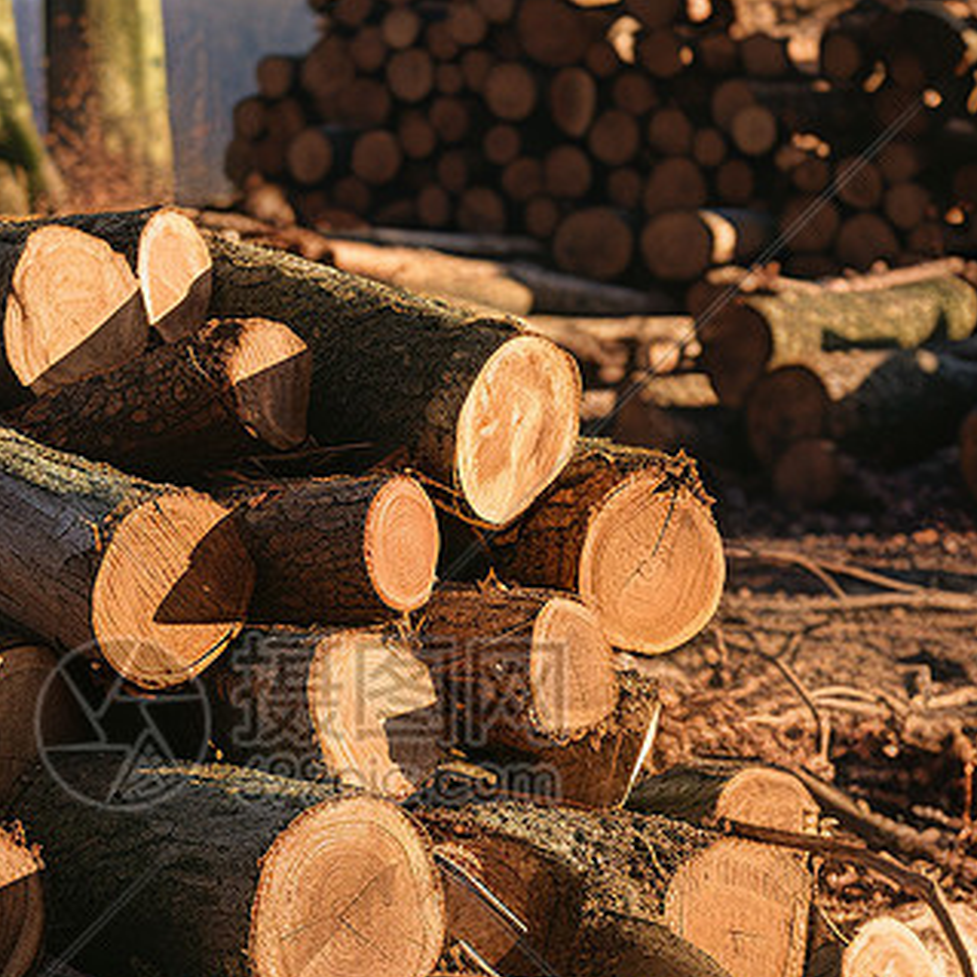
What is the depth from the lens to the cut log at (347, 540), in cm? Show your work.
Opposite edges: (243, 539), (440, 539)
True size parallel to the image plane ≈ 37.9 cm
Size in pixels = 440 - 243 = 197 px
Focal length ≈ 2000 px
Distance = focal length * true size / size in pixels = 2000 * 37.9 / 197 = 384.8 cm
